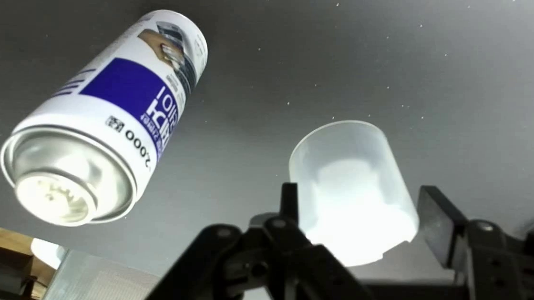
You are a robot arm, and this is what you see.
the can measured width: 6 centimetres
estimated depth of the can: 15 centimetres
